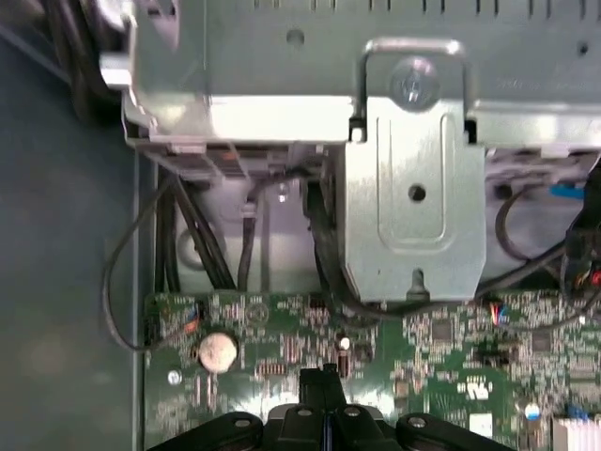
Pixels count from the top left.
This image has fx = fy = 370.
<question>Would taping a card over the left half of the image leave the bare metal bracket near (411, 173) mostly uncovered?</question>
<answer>yes</answer>
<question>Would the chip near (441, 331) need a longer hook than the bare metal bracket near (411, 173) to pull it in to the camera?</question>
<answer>yes</answer>
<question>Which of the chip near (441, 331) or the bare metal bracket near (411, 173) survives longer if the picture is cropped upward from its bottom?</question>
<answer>the bare metal bracket</answer>
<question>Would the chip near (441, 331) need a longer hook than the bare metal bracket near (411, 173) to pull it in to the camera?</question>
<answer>yes</answer>
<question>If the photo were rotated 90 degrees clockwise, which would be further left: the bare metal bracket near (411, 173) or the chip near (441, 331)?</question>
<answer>the chip</answer>
